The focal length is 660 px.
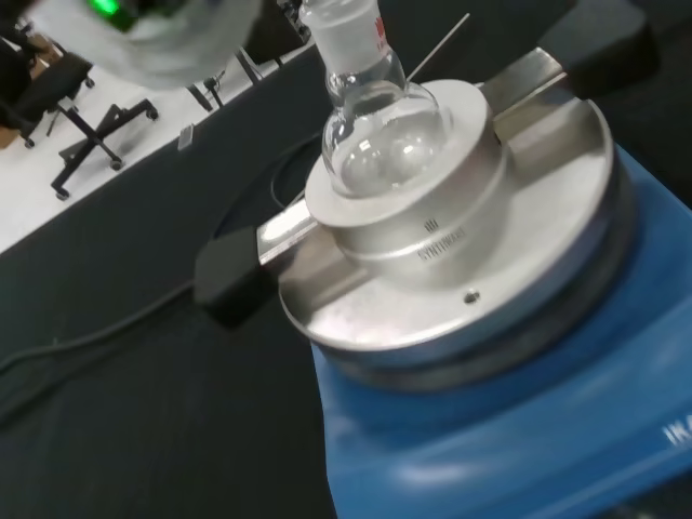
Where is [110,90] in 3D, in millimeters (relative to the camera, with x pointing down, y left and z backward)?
(-1104, 1541, -4309)

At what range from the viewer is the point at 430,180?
0.222 meters

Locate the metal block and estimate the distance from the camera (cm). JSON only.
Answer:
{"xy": [431, 227], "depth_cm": 22.7}

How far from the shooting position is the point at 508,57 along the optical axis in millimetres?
495

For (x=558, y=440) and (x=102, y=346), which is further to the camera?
(x=102, y=346)

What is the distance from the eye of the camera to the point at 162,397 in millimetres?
433

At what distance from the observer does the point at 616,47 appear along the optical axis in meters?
0.220

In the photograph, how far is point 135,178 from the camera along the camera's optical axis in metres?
0.733

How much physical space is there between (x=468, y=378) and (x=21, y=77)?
356.2 cm

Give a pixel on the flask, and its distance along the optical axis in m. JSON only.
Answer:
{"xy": [380, 119], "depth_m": 0.233}

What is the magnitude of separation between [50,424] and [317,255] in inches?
12.58

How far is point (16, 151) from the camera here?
4.616 meters

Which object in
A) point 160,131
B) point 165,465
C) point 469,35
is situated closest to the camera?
point 165,465

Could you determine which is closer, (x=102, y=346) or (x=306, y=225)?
(x=306, y=225)

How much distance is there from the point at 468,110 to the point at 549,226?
0.051 meters

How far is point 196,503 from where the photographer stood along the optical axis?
35.6 cm

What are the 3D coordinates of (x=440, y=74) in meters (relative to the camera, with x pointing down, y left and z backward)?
(-0.150, -0.074, -0.534)

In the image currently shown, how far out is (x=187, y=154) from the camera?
702mm

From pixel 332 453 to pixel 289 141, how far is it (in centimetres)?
39.1
